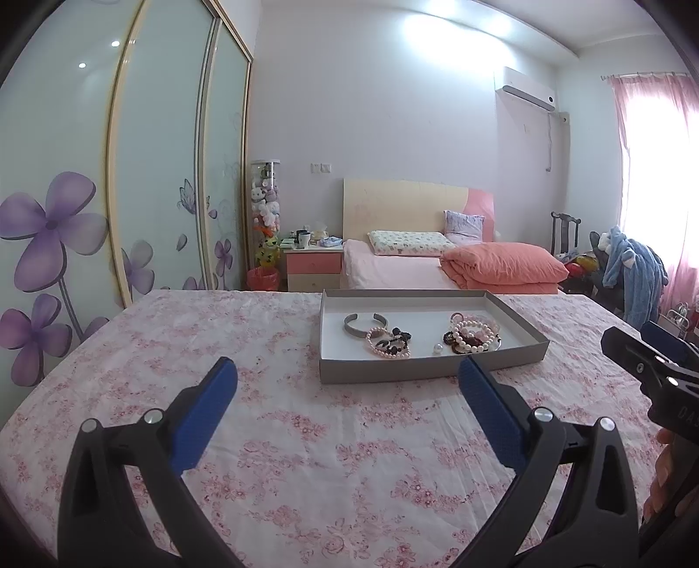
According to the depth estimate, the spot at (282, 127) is 203 cm from the camera.
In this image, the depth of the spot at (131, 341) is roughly 32 cm.
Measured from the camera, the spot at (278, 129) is 203 cm away.
